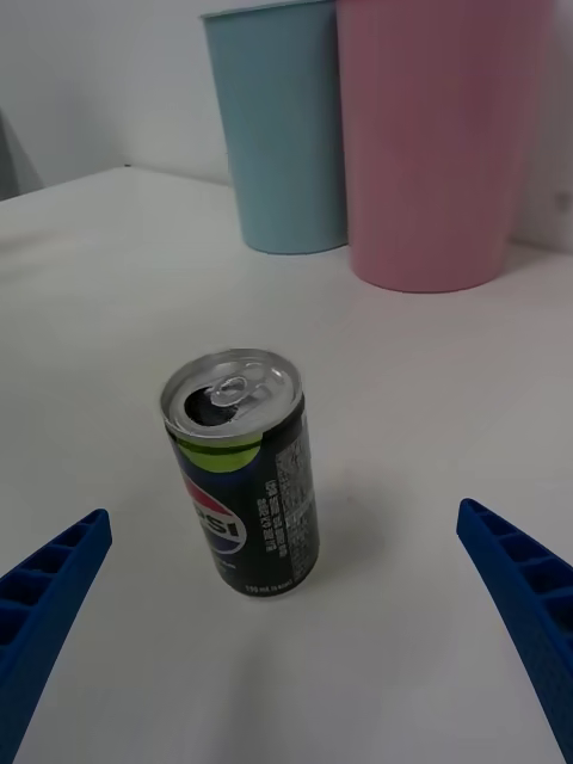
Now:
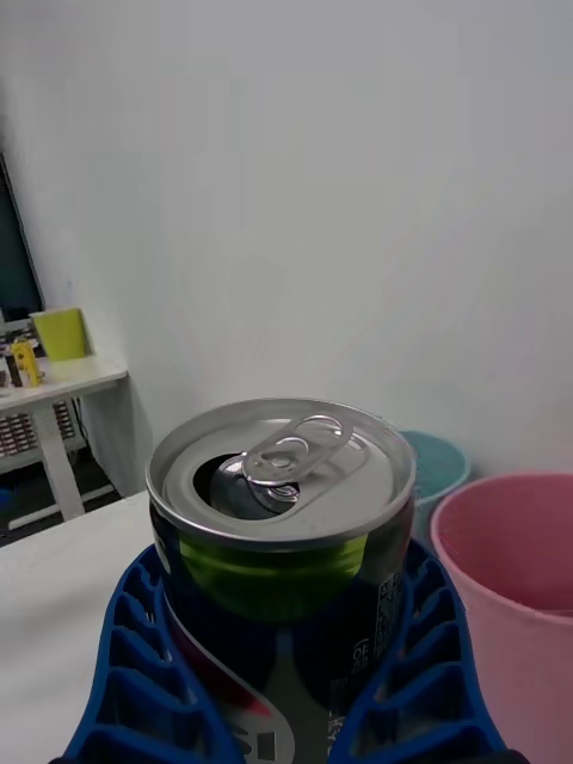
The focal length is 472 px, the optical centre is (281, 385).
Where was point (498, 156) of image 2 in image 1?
out of view
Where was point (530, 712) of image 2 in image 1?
[406, 132]
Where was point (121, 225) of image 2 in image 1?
out of view
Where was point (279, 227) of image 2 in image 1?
out of view
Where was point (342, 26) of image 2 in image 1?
out of view
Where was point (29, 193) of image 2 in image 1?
out of view
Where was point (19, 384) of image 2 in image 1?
out of view
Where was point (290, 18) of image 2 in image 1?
out of view
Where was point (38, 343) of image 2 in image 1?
out of view
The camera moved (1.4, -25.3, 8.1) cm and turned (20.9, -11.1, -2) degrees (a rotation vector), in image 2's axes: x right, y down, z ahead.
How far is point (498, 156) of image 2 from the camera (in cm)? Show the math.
Match in image 1: out of view, so can't triangulate
Estimated depth ≈ 36.7 cm
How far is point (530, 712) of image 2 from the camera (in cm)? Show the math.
Match in image 1: (406, 132)
Lens distortion: small
Corrected for the turn = (406, 132) rotated by (-20.9, 11.1, 2) degrees = (496, 321)
Parallax in y = 321 - 712 = -391 px
Pixels from centre = 321 - 385 = -64 px
Depth = (focal length × move down - pixels from centre × move ahead) / parallax = (472 × (-25.3) - (-64) × 8.1) / (-391) = (-11941.6 - (-518.4)) / (-391) = -11423.2 / (-391) = 29.2 cm
